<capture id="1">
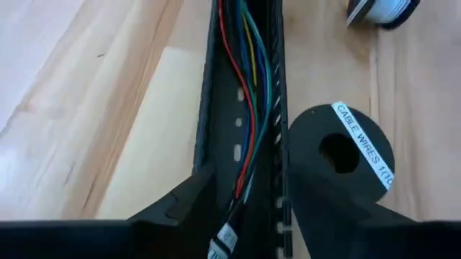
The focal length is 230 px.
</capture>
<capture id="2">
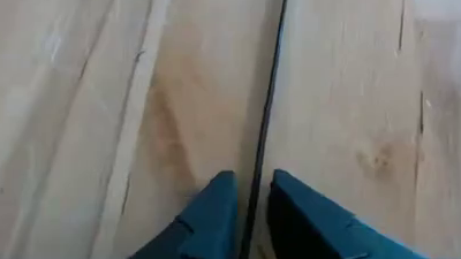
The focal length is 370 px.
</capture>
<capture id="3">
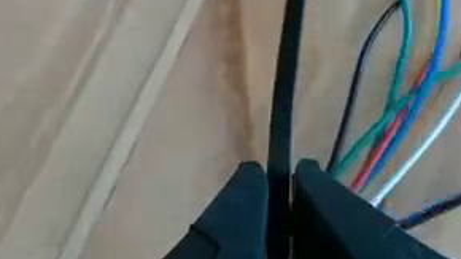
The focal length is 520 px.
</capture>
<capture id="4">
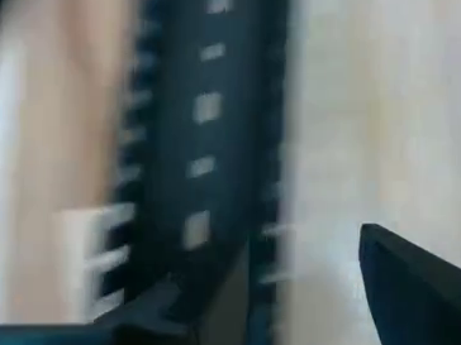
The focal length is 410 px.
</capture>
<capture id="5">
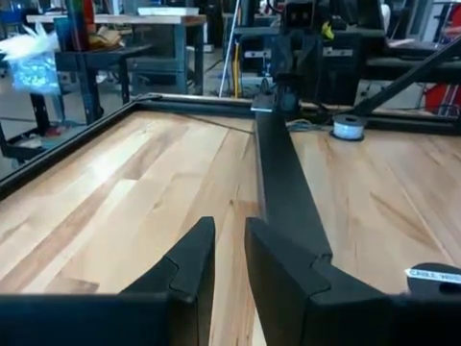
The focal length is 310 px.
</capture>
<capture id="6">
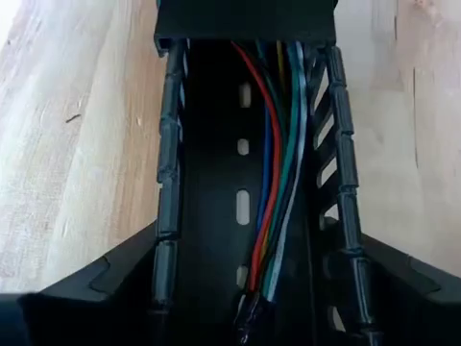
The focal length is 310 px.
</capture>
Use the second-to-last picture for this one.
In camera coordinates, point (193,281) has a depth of 61 mm.
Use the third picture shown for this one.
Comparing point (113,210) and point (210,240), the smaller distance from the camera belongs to point (210,240).
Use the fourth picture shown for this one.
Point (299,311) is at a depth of 158 mm.
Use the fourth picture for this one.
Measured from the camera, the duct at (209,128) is 167 mm away.
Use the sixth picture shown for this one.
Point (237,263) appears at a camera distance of 105 mm.
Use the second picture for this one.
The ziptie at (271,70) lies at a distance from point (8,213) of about 87 mm.
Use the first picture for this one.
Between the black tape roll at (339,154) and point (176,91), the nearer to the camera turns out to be the black tape roll at (339,154).
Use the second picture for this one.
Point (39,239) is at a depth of 101 mm.
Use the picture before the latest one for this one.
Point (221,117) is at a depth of 605 mm.
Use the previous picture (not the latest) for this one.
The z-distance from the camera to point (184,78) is 2304 mm.
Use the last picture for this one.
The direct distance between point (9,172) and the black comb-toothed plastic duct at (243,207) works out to 92 mm.
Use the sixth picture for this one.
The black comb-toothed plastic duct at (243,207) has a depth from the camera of 111 mm.
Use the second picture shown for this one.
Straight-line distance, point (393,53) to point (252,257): 81 mm.
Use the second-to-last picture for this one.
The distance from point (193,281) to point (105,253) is 249 mm.
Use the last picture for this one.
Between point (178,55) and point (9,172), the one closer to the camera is point (178,55).
